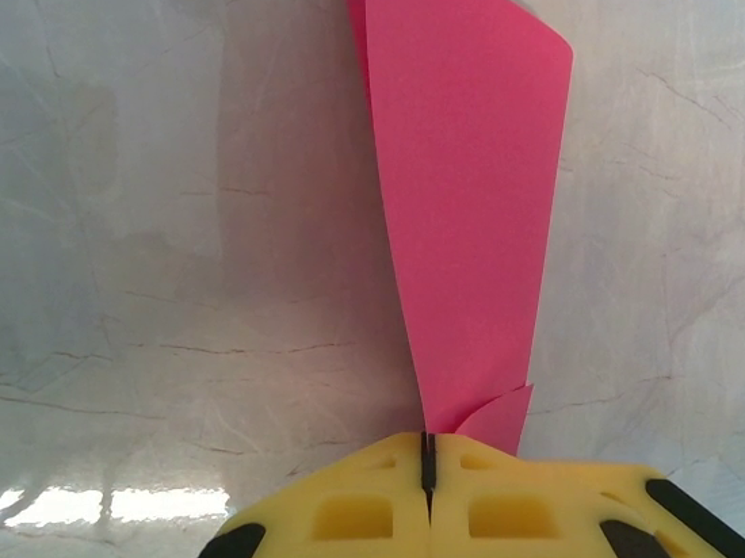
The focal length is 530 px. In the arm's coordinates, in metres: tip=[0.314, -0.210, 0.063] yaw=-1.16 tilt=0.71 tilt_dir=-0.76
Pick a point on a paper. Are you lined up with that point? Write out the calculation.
Paper: pixel (467, 75)
Going straight down, the gripper lands at: (311, 381)
Error right in the picture ≈ 0.045 m
Error up in the picture ≈ 0.073 m
Picture right, in the arm's axes = (cos(yaw), sin(yaw)) = (cos(-1.16), sin(-1.16)) = (0.399, -0.917)
Picture up, in the arm's axes = (-sin(yaw), cos(yaw)) = (0.917, 0.399)
Move = error right × picture right + error up × picture up = 0.045 × (0.399, -0.917) + 0.073 × (0.917, 0.399) = (0.085, -0.012) m
New position = tip + move = (0.314, -0.210) + (0.085, -0.012) = (0.399, -0.222) m
Distance to move = √(0.085² + (-0.012)²) = 0.086 m
Lined up (within 0.02 m)? 0.086 ≥ 0.02, so no
